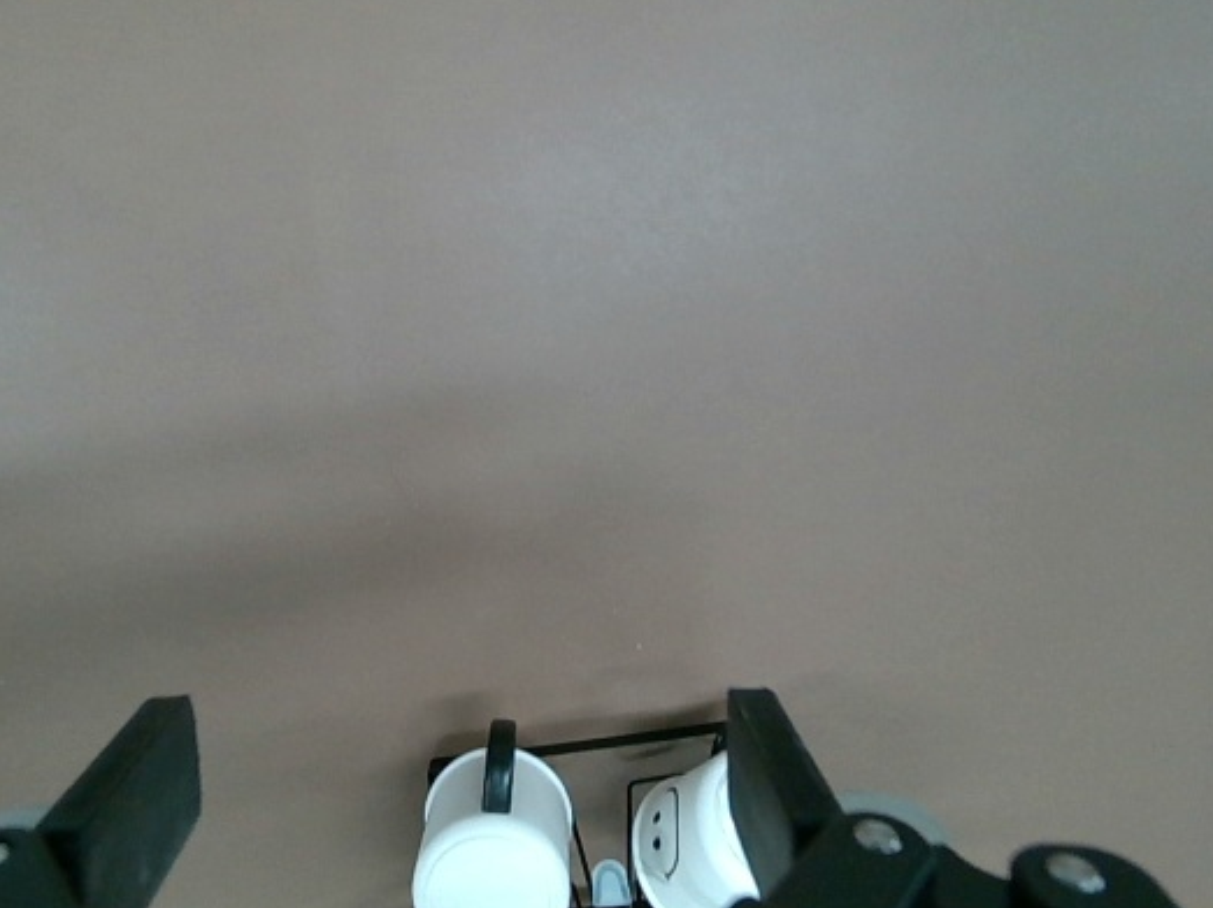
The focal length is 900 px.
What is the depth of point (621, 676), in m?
0.631
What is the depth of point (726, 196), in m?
0.594
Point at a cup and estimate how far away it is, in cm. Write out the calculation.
Pixel: (496, 846)
Edge pixels: (425, 825), (569, 829)
Size in the image = √((569 − 425)² + (829 − 825)²) = 144 px
Real size ≈ 8.5 cm
Depth = focal length × real size ÷ size in the image = 900 × 8.5 ÷ 144 = 53.1 cm
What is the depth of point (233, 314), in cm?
60.4
